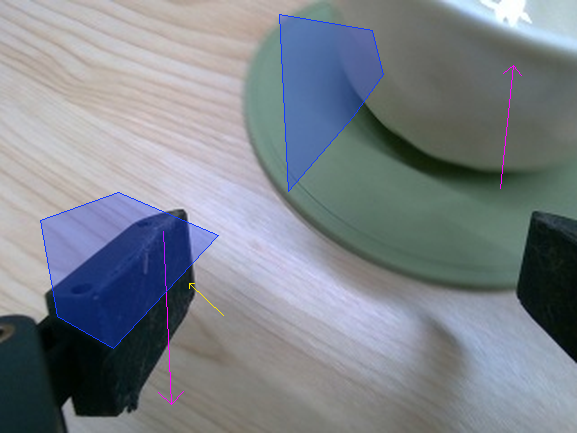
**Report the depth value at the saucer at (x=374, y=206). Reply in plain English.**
I'd estimate 12.7 cm.

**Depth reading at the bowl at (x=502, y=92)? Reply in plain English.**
Roughly 8.1 cm.

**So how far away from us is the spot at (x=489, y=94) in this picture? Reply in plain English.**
Close to 8.3 cm.

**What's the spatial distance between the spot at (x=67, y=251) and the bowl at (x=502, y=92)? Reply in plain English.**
Estimated: 12.3 cm.

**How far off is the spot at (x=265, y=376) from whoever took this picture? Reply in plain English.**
About 10.3 cm from the camera.

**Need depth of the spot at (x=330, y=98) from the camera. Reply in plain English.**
It's 15.2 cm away.

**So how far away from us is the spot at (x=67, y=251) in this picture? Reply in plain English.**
It's roughly 12.0 cm from the lens.

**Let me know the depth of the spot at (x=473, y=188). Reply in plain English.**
Around 13.2 cm.

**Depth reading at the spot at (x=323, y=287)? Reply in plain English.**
Somewhere near 11.6 cm.

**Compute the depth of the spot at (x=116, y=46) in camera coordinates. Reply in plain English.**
Approximately 16.8 cm.

